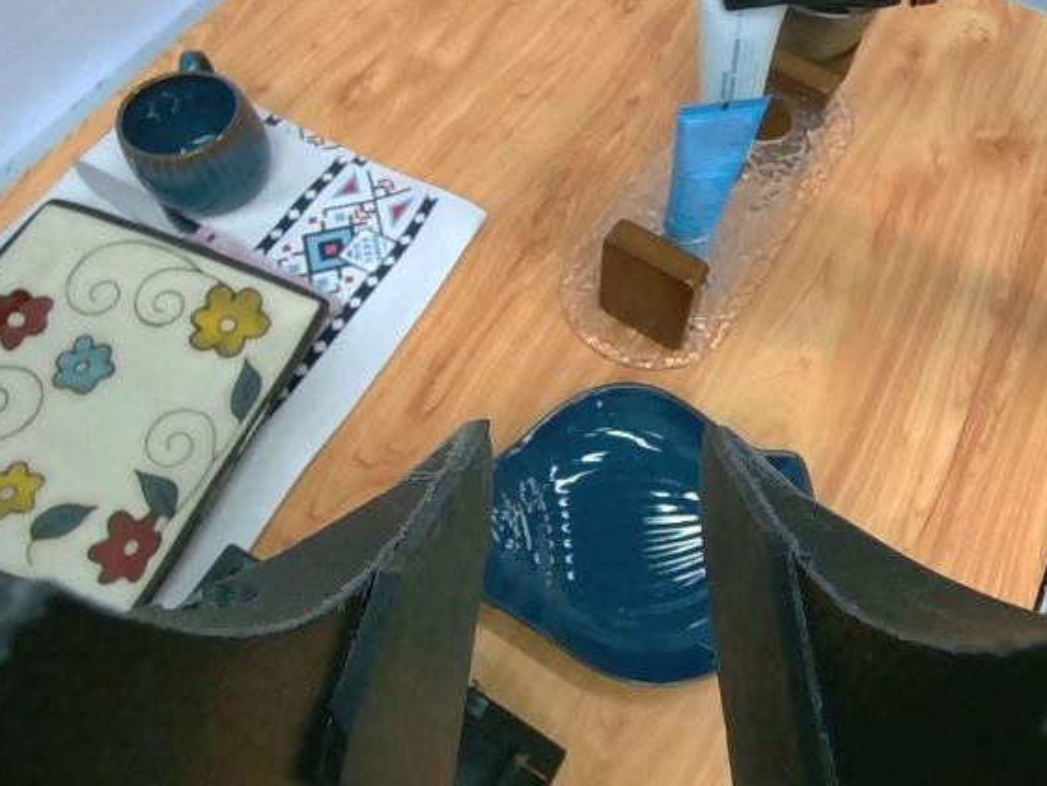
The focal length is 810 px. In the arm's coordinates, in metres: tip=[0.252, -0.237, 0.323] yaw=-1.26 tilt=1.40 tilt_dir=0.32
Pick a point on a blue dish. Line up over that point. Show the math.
Blue dish: pixel (596, 579)
Spot straight below the gripper: (603, 662)
Error right in the image ~ -0.004 m
Error up in the image ~ 0.043 m
Image right, in the arm's axes = (cos(yaw), sin(yaw)) = (cos(-1.26), sin(-1.26)) = (0.306, -0.952)
Image up, in the arm's axes = (-sin(yaw), cos(yaw)) = (0.952, 0.306)
Move = error right * image right + error up * image up = -0.004 * (0.306, -0.952) + 0.043 * (0.952, 0.306) = (0.040, 0.017) m
Target = tip + move = (0.252, -0.237) + (0.040, 0.017) = (0.292, -0.220) m
Distance to move = sqrt(0.040**2 + 0.017**2) = 0.043 m
Lined up before the move (within 0.02 m)? 0.043 >= 0.02, so no
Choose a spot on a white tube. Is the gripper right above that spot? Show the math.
White tube: pixel (738, 34)
Spot straight below the gripper: (603, 662)
Error right in the image ~ 0.063 m
Error up in the image ~ 0.262 m
Image right, in the arm's axes = (cos(yaw), sin(yaw)) = (cos(-1.26), sin(-1.26)) = (0.306, -0.952)
Image up, in the arm's axes = (-sin(yaw), cos(yaw)) = (0.952, 0.306)
Move = error right * image right + error up * image up = 0.063 * (0.306, -0.952) + 0.262 * (0.952, 0.306) = (0.269, 0.020) m
Target = tip + move = (0.252, -0.237) + (0.269, 0.020) = (0.521, -0.217) m
Distance to move = sqrt(0.269**2 + 0.020**2) = 0.270 m
Lined up (within 0.02 m)? 0.270 >= 0.02, so no
